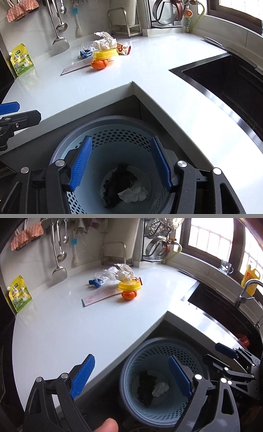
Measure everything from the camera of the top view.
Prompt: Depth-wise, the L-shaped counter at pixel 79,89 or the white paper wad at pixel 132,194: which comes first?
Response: L-shaped counter

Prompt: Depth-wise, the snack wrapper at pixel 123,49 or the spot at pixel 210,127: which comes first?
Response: spot at pixel 210,127

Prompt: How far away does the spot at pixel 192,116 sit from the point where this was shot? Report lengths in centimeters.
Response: 18.2

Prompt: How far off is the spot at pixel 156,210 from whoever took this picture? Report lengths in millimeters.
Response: 163

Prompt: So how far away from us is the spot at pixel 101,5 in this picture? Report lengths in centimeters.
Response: 55.6

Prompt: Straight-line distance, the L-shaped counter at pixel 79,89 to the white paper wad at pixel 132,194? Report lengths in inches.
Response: 14.3

